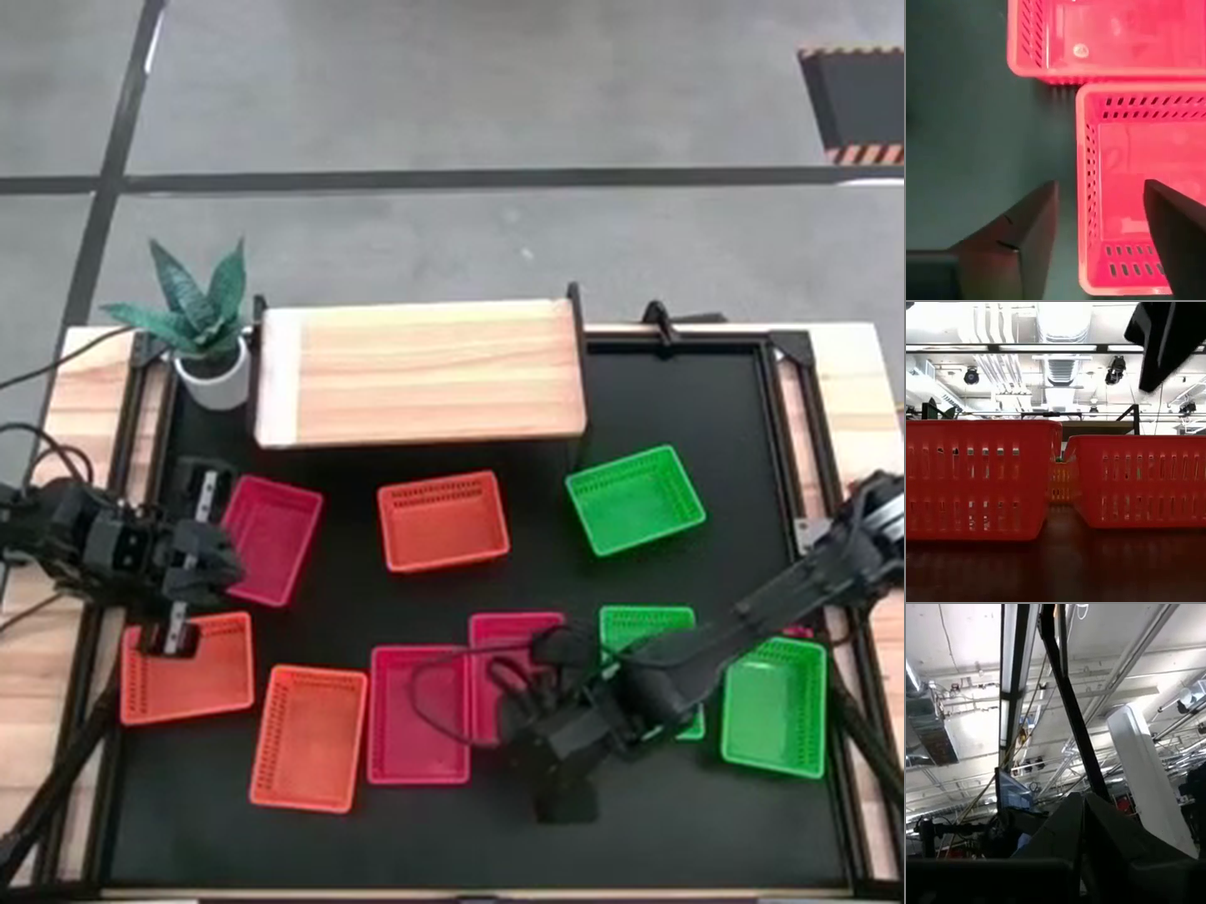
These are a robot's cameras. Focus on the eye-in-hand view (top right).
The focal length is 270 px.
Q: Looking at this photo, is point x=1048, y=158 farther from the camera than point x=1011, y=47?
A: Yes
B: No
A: A
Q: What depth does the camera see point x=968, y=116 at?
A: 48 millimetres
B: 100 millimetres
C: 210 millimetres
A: C
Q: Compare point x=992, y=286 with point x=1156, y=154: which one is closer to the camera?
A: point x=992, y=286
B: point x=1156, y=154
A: A
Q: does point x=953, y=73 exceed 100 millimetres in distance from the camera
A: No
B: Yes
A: B
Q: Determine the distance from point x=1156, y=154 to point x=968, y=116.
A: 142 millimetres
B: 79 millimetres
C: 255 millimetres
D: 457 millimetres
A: A
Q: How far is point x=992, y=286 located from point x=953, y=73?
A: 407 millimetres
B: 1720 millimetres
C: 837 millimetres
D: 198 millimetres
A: D
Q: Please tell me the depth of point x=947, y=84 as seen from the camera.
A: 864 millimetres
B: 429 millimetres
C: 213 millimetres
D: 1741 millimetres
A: C
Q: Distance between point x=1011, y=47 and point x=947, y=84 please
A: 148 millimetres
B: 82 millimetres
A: B
